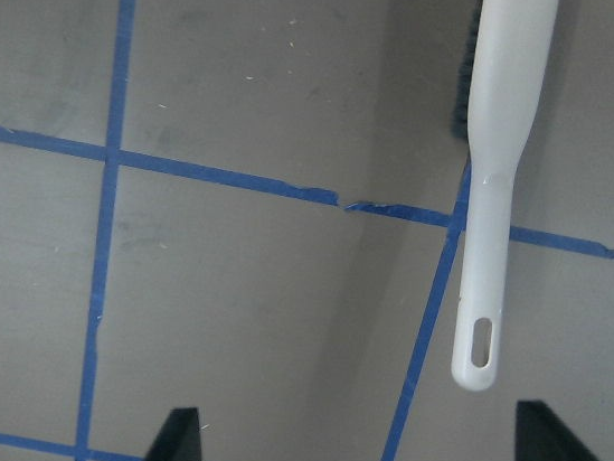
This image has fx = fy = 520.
Operator: Say how far point [263, 55] is from point [261, 316]. Answer in mm. Tell me briefly.
Robot: About 179 mm, straight-line.
Operator: distance from camera to point [494, 165]? Answer in mm. Tell me briefly.
Robot: About 295 mm.
Operator: What's the length of the vector from point [494, 165] to point [287, 387]? Answer in mm. Tell me briefly.
Robot: Just about 220 mm.
Operator: Which sits in front relative to the camera, point [287, 387] or point [263, 55]? Answer in a sentence.
Robot: Point [263, 55] is closer to the camera.
